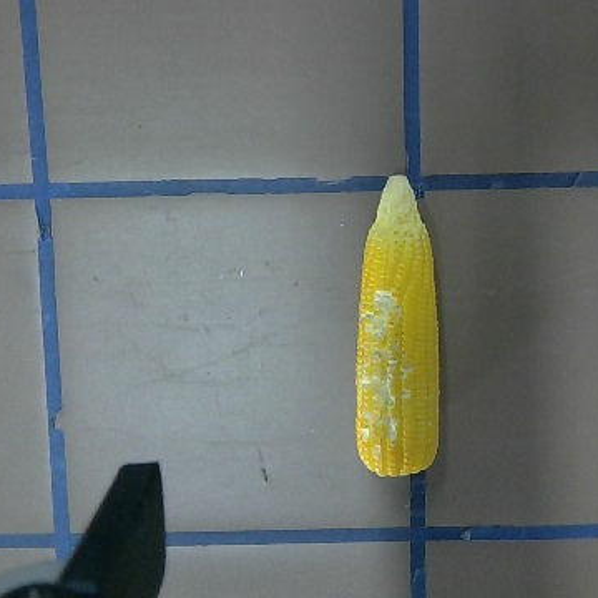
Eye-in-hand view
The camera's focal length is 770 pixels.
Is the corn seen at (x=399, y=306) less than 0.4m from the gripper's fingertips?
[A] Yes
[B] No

[A]

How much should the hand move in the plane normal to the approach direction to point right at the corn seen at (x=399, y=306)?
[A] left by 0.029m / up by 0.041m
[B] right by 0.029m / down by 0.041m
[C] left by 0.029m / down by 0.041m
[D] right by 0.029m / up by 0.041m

[B]

